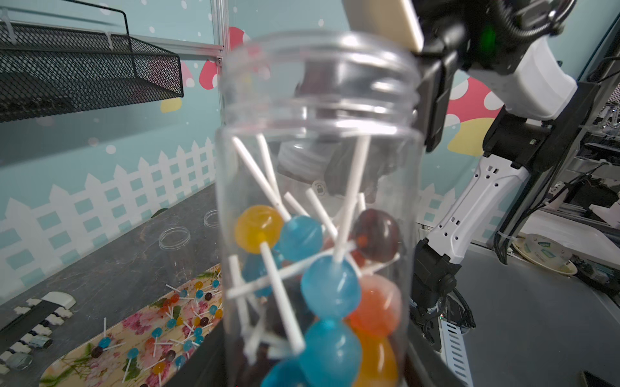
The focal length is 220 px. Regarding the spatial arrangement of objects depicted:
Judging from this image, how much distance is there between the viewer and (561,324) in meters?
0.498

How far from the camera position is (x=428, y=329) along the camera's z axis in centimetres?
44.6

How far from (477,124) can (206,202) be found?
2.838 ft

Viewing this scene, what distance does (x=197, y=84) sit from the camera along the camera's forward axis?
732 mm

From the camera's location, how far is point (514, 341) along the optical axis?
1.492ft

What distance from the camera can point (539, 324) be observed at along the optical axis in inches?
19.40

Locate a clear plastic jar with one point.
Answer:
(318,167)

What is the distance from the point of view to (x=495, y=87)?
0.777 ft

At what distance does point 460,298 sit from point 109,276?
0.799m

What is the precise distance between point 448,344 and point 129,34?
921mm

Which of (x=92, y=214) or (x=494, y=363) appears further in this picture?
(x=92, y=214)

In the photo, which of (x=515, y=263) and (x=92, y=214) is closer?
(x=92, y=214)

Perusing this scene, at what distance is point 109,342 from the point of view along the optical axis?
1.203ft

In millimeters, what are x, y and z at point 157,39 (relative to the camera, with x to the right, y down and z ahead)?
(-405, -361, 561)

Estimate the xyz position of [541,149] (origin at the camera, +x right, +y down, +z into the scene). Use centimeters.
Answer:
(34.8, -5.4, 32.9)

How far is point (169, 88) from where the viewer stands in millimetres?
489

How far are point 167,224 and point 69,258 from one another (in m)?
0.202

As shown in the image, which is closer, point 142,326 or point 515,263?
point 142,326
